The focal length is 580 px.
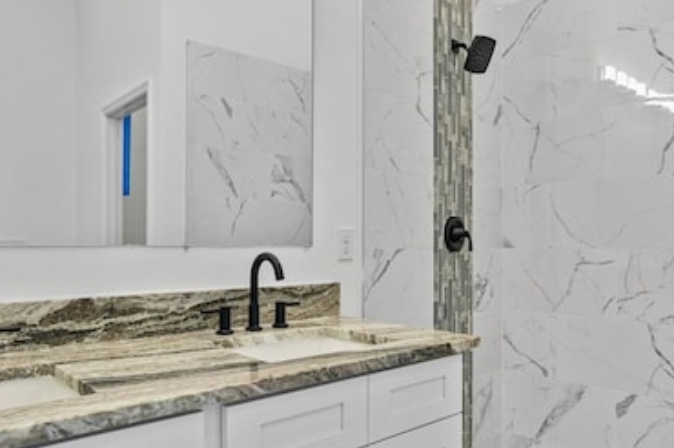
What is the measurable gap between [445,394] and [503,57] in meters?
1.81

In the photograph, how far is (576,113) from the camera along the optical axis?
2.54m

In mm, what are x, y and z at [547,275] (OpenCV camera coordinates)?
(920, 236, 2603)

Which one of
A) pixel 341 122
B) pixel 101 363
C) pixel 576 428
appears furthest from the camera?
pixel 576 428

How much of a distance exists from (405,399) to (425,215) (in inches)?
40.3

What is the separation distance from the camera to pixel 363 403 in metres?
1.32

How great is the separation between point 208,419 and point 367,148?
1.32 m

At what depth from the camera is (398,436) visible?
1406 millimetres

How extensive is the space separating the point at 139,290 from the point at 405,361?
0.73 m

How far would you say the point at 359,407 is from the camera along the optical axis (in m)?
1.31

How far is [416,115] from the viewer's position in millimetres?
2315

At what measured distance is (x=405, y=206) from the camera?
2.25m

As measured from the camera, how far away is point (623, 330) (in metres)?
2.36

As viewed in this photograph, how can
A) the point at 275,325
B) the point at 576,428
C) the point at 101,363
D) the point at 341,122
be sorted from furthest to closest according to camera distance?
the point at 576,428 > the point at 341,122 > the point at 275,325 > the point at 101,363

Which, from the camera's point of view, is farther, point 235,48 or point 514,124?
point 514,124

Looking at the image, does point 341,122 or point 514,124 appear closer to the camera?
point 341,122

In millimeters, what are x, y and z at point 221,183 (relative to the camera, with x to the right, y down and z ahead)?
(-350, -120, 1726)

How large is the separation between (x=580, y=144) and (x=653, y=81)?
1.11 ft

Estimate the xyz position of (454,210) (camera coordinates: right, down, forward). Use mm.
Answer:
(486, -51, 2467)

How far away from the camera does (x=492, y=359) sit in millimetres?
2644

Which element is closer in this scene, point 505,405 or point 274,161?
point 274,161

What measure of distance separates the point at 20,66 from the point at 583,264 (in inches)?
86.0

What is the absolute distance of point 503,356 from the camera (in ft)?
8.89
